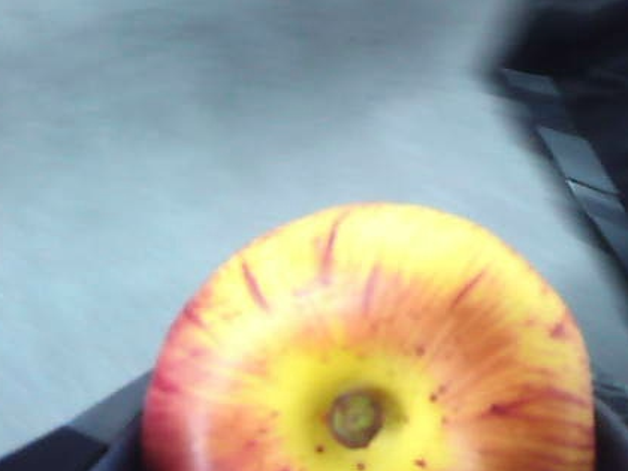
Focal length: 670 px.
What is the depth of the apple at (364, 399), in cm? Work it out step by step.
Physical size ≈ 6.3 cm
Opposite edges: (147, 399), (591, 399)
Size in pixels = 591 - 147 = 444 px
Depth = focal length × physical size / size in pixels = 670 × 6.3 / 444 = 9.5 cm
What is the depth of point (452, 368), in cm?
8.9
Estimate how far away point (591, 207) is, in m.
0.319
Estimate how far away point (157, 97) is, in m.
0.323
